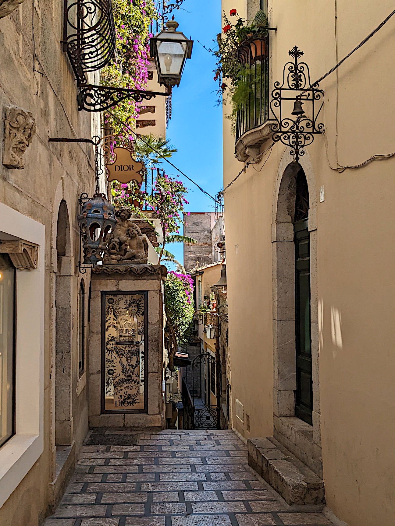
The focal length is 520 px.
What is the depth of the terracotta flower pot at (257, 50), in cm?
777.7
